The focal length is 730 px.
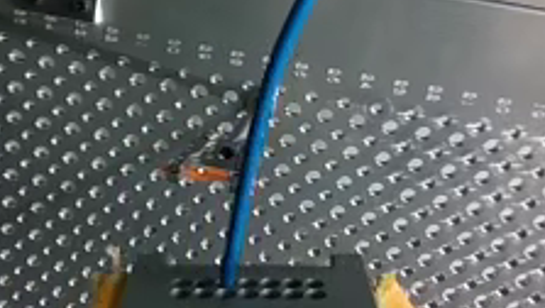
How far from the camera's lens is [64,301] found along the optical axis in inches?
20.10

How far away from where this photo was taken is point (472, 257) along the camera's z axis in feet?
1.53

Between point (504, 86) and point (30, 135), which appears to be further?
point (30, 135)

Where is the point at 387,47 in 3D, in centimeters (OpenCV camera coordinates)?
(6.7, -6.2, 44.0)

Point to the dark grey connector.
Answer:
(250, 304)

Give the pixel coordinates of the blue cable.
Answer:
(265, 116)

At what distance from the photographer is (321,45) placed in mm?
444

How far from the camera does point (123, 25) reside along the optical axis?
17.92 inches

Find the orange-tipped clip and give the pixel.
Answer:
(204, 174)

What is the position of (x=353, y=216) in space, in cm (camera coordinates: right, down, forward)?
(5.1, 4.0, 46.9)

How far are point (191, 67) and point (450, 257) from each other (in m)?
0.20

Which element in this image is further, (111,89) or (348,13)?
(111,89)

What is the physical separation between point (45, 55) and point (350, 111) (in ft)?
0.64

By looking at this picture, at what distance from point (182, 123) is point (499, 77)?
7.59 inches

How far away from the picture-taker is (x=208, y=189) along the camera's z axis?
0.48m

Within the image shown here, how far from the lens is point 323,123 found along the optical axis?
0.46 m

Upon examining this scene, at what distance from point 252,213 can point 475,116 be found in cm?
14.9

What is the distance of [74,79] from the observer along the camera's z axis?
468 mm

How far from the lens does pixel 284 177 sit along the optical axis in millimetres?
468
